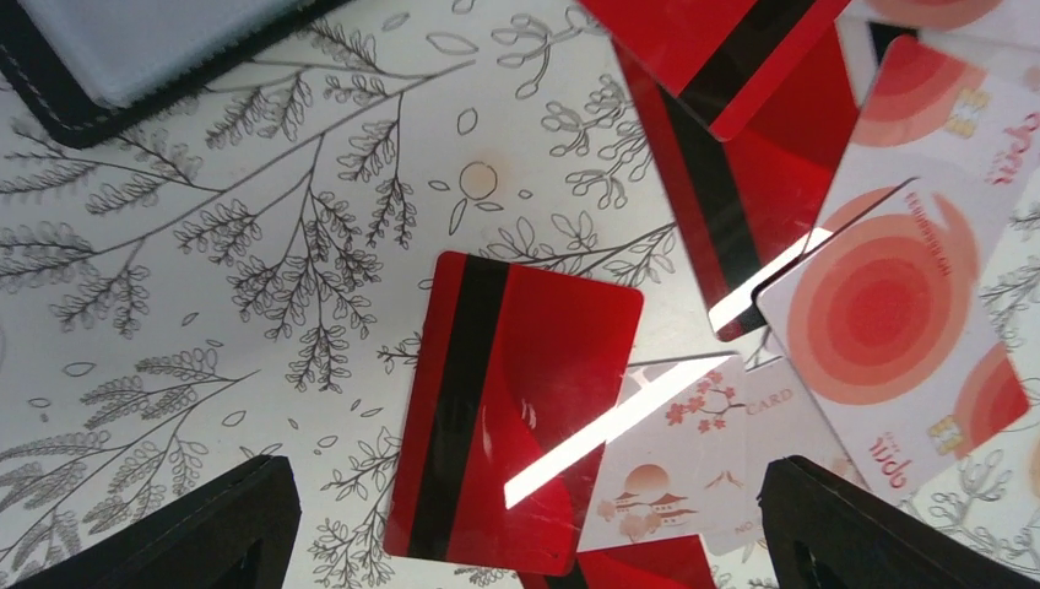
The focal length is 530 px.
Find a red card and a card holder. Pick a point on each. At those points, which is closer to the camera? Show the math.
Red card: pixel (529, 330), depth: about 13.7 cm
Card holder: pixel (81, 123), depth: about 11.1 cm
Compare the depths: 11.1 < 13.7
Answer: card holder
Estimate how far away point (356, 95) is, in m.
0.121
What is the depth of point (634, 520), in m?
0.153
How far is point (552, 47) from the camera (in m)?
0.123
